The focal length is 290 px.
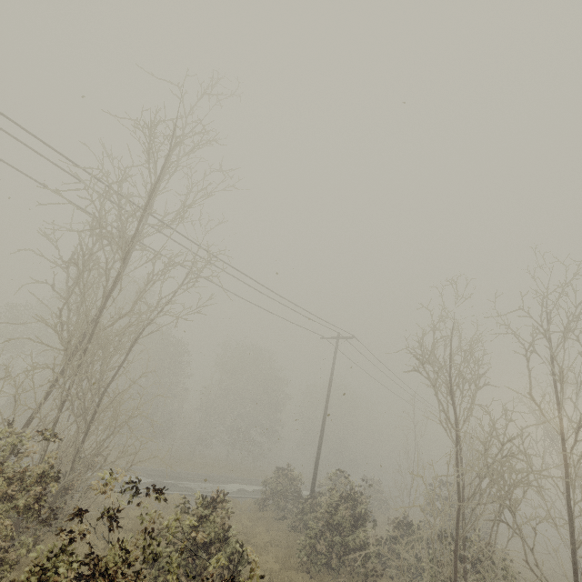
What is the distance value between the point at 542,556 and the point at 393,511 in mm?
12821

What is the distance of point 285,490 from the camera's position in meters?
19.0

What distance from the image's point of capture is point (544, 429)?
59.1 feet

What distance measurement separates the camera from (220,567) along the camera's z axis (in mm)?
8102

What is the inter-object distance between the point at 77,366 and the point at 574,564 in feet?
44.8

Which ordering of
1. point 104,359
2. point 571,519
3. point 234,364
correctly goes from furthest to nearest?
1. point 234,364
2. point 104,359
3. point 571,519

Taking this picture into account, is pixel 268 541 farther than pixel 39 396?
No

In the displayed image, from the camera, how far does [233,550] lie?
26.4 feet

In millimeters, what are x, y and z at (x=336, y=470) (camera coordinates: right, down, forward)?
(2161, 8453, 13695)

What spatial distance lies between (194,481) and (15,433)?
67.9ft

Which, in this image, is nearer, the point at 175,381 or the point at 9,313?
the point at 9,313

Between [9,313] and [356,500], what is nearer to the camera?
[356,500]

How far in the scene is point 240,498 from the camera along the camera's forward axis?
21.8 m

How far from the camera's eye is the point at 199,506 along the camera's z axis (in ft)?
27.9

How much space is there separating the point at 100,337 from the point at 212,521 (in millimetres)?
6682

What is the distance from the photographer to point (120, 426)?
10211 mm

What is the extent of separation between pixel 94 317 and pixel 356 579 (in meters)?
14.1

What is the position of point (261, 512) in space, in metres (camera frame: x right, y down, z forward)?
(-1.87, 14.02, 18.42)

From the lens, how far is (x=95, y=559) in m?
3.37

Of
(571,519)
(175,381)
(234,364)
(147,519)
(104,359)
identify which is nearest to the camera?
(571,519)

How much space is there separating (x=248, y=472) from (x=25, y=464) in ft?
108
